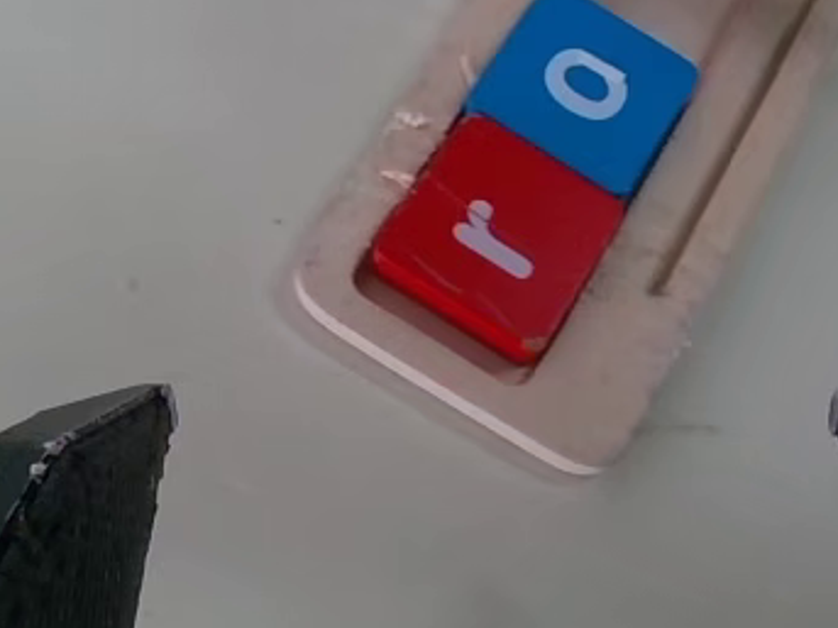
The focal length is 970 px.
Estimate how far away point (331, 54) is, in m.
0.165
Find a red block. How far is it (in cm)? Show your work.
Position in the image: (497, 238)
Edges: (415, 185), (580, 290)
Size in pixels = √((580 − 415)² + (290 − 185)²) = 196 px
True size ≈ 3.1 cm
Distance = focal length × true size / size in pixels = 970 × 3.1 / 196 = 15.3 cm
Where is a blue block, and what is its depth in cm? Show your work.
Position in the image: (590, 89)
Edges: (507, 40), (665, 138)
Size in pixels = √((665 − 507)² + (138 − 40)²) = 186 px
True size ≈ 3.1 cm
Distance = focal length × true size / size in pixels = 970 × 3.1 / 186 = 16.2 cm
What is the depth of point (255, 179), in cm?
15.5
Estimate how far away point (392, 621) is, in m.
0.139
